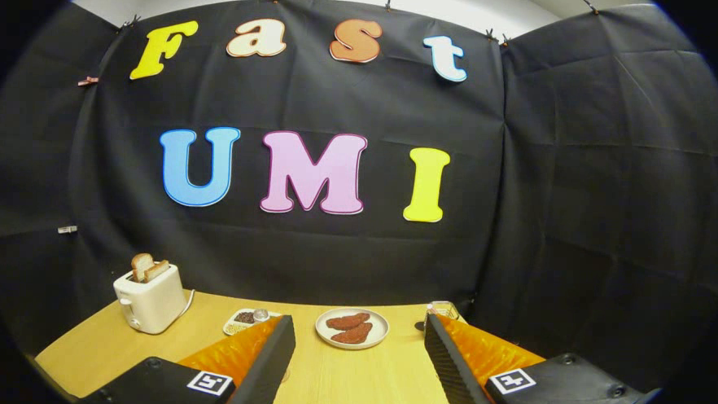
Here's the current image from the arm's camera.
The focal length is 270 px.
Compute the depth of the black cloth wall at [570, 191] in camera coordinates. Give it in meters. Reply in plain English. The black cloth wall at [570, 191] sits about 0.703m away.
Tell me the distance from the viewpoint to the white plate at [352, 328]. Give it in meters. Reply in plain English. The camera is 0.619m from the white plate at [352, 328].
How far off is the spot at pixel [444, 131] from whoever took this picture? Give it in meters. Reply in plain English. Roughly 0.924m from the viewpoint.
